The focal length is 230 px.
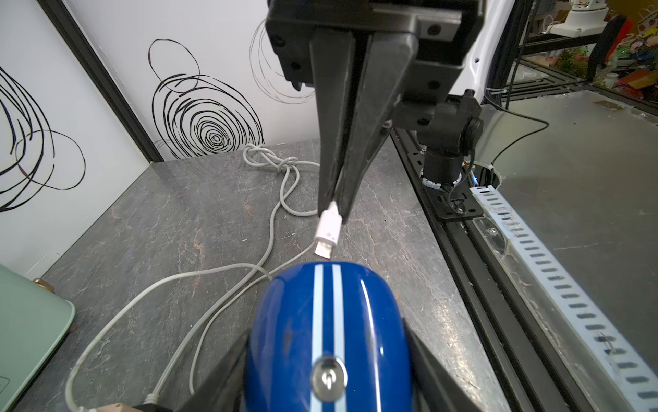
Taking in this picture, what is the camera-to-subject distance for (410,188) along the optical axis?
1.458 feet

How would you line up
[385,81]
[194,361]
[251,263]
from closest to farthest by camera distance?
1. [385,81]
2. [194,361]
3. [251,263]

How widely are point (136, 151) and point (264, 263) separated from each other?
2.024 feet

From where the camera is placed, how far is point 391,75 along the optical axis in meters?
0.101

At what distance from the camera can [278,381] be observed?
2.57 inches

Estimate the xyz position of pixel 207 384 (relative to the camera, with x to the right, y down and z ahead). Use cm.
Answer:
(-3.4, 4.6, 6.5)

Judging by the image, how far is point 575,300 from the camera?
0.264m

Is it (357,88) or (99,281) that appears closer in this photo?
(357,88)

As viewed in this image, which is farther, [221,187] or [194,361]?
[221,187]

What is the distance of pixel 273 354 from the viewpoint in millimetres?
70

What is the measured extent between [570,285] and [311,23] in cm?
38.3

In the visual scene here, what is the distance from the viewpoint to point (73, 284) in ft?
1.310

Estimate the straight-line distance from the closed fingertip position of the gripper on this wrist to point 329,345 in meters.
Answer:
0.028

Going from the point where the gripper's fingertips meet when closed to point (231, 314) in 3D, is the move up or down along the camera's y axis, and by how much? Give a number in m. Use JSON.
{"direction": "down", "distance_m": 0.086}

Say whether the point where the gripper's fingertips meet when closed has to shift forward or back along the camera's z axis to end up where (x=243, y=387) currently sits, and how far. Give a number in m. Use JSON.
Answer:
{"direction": "back", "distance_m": 0.022}

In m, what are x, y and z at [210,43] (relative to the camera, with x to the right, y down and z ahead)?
(-0.288, -0.380, 0.569)

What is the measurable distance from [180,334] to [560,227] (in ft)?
1.809

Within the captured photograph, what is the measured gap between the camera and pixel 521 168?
435mm

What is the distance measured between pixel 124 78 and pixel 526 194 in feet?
3.147

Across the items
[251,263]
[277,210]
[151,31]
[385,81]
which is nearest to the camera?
[385,81]

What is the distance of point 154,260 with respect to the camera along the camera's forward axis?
0.411 m

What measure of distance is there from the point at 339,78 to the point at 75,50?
2.665 feet

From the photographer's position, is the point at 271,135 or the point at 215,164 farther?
the point at 271,135

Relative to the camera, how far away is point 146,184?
2.015ft

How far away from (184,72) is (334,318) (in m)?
0.750

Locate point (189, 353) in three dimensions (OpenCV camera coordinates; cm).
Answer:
(-17.3, 17.0, 28.9)

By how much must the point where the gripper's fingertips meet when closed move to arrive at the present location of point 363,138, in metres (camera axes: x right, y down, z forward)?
(0.017, -0.080, 0.012)
